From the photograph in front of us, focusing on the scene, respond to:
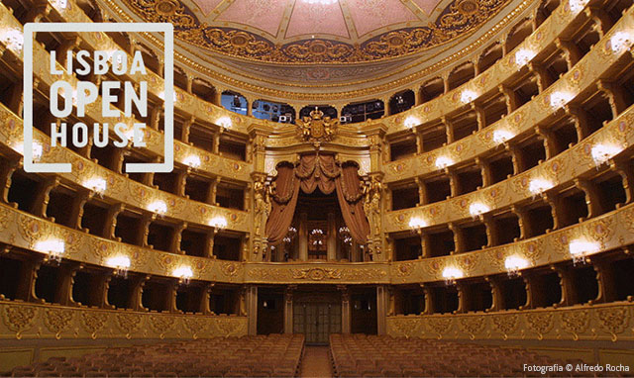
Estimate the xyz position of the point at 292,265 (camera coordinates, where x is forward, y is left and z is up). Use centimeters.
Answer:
(2269, 107, -338)

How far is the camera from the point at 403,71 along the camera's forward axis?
2573 cm

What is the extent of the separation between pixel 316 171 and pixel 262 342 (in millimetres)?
9741

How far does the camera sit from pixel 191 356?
11203 millimetres

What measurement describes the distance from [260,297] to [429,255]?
808 cm

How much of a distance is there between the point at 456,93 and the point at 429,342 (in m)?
11.3

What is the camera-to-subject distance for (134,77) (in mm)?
20625

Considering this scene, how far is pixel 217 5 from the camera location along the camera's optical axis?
21.8m

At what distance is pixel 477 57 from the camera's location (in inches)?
889

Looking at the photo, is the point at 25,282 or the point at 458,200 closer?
the point at 25,282

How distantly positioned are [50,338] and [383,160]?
15.7m

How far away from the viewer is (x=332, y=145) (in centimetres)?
2445

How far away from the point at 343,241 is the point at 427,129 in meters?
6.90

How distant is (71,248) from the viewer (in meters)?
16.1

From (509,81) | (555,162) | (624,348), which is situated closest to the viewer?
(624,348)

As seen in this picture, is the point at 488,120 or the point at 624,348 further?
the point at 488,120

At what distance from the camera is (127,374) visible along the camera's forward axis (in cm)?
836

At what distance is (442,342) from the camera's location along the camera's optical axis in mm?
17203

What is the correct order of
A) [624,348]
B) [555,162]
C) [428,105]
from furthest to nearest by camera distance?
[428,105], [555,162], [624,348]

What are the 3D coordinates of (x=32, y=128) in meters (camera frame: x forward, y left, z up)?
(14.09, 7.80, 1.67)

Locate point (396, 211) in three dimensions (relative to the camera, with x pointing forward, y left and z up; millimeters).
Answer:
(23469, -3636, -1016)

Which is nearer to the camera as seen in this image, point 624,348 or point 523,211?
point 624,348

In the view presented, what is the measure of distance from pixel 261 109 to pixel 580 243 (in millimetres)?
16650
